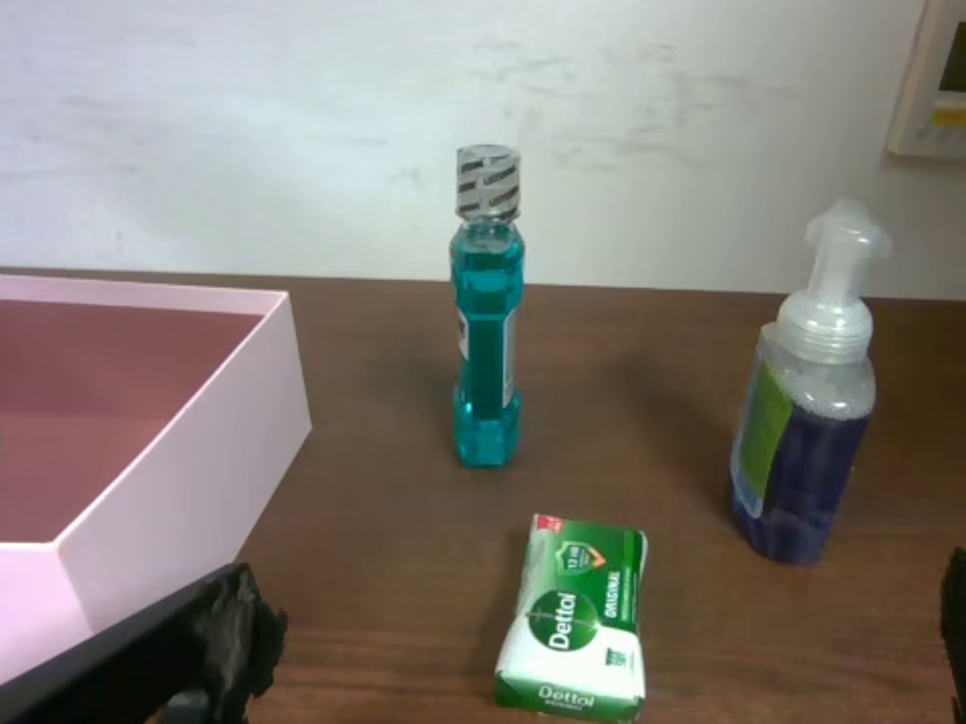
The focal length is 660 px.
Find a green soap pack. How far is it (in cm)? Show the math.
Position in the image: (570, 664)
Opposite edges: (516, 609), (637, 629)
Size in the image = √((637 - 516)² + (629 - 609)²) = 123 px
Physical size ≈ 4.9 cm
Depth = focal length · physical size / size in the image = 660 · 4.9 / 123 = 26.3 cm
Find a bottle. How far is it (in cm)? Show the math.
Position in the image: (812, 391)
Opposite edges: (755, 366), (874, 395)
Size in the image = √((874 - 755)² + (395 - 366)²) = 122 px
Physical size ≈ 5.5 cm
Depth = focal length · physical size / size in the image = 660 · 5.5 / 122 = 29.8 cm
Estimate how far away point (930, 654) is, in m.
0.292
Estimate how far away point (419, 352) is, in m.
0.500
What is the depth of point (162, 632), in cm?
7.4
